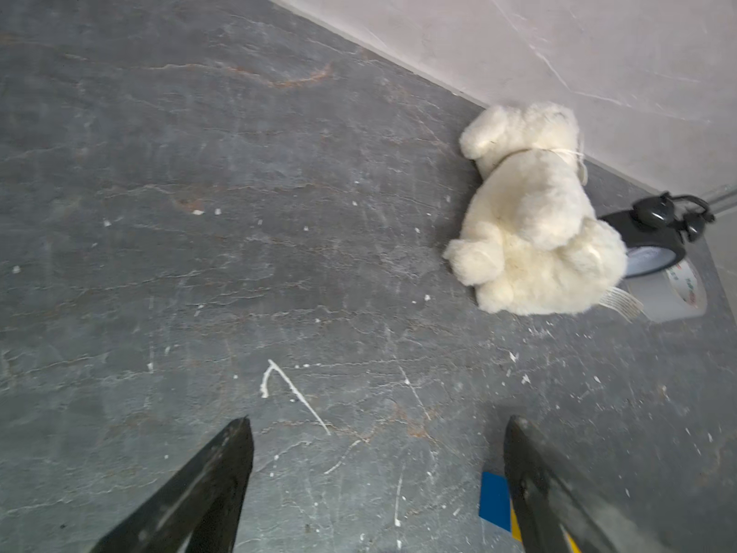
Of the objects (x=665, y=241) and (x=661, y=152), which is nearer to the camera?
(x=665, y=241)

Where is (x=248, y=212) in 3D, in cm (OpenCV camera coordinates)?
(-10.5, -5.3, 27.1)

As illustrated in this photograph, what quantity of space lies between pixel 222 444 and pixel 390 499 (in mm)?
209

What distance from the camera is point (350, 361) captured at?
0.265 metres

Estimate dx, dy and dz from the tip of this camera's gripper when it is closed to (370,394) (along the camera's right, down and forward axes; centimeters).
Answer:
(-0.1, 4.5, 16.6)

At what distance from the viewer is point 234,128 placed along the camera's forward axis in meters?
0.291

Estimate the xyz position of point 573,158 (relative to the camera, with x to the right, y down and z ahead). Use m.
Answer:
(0.220, -0.119, 0.321)

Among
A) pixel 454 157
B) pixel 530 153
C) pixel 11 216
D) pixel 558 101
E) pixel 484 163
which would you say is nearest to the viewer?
pixel 11 216

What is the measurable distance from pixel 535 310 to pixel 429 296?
0.108 metres

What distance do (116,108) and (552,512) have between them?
0.363m

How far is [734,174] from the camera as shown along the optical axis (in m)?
0.541

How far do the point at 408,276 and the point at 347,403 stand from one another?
126mm

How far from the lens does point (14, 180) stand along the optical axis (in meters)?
0.219

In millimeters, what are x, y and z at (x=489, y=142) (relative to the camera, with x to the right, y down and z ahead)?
(139, -143, 343)

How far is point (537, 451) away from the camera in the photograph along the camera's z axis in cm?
7.9

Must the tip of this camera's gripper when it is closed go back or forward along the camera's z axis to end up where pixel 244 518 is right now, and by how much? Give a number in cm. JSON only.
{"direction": "forward", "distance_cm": 11.3}

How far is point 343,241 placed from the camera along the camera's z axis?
0.975 feet

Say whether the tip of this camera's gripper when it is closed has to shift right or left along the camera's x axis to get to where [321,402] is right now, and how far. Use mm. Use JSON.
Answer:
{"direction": "left", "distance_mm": 39}

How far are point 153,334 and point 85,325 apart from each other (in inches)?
1.53

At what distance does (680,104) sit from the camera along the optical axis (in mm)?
438

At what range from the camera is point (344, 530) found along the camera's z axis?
228 millimetres

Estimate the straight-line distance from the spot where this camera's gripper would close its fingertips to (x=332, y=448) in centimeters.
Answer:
16.5

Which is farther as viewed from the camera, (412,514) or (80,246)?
(412,514)

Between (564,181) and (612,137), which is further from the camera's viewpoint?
(612,137)

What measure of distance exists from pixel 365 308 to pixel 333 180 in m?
0.126

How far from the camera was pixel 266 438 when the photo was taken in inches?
8.96

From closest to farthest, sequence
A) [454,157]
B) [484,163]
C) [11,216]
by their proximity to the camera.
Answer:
[11,216] < [484,163] < [454,157]
